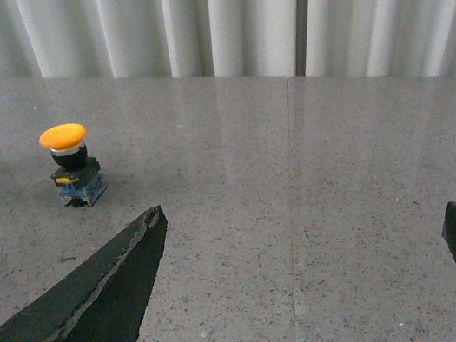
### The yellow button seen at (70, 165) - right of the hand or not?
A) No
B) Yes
A)

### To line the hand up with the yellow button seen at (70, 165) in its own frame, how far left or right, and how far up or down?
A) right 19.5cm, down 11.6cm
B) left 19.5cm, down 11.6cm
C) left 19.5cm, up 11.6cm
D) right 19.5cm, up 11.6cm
B)

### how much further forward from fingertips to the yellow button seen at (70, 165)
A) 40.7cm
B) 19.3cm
B)

